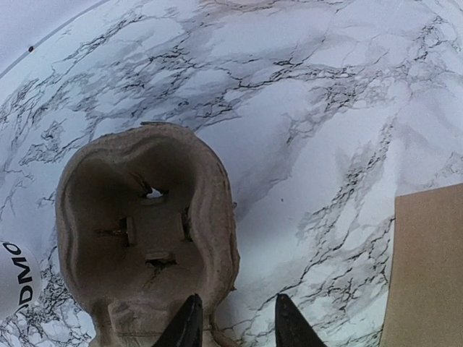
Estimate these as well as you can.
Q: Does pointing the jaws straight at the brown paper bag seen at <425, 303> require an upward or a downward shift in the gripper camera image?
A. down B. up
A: A
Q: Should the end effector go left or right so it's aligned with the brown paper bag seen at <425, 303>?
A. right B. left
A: A
